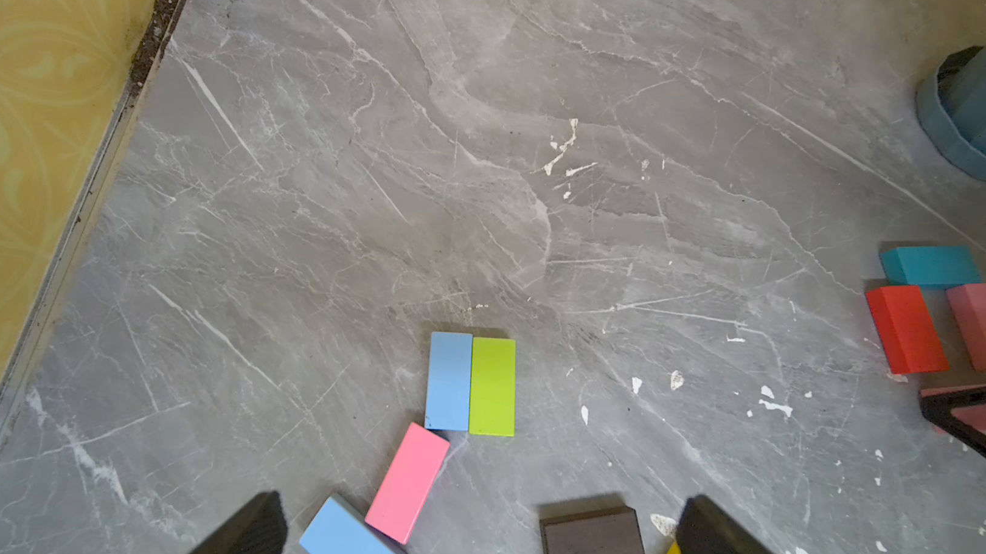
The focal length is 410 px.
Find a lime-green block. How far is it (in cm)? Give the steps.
Position in the image: (493, 352)
Endpoints: (471, 386), (515, 387)
Apparent size = √((515 − 471)² + (387 − 386)²) = 44 px
Actual size ≈ 3.0 cm
Distance from the camera = focal length × actual size / apparent size = 410 × 3.0 / 44 = 28.0 cm
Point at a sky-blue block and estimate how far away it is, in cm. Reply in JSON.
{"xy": [351, 550], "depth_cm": 24.3}
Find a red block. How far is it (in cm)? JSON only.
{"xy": [910, 339], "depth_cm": 29.8}
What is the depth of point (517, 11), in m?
0.40
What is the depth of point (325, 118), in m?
0.35
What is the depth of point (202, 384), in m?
0.28
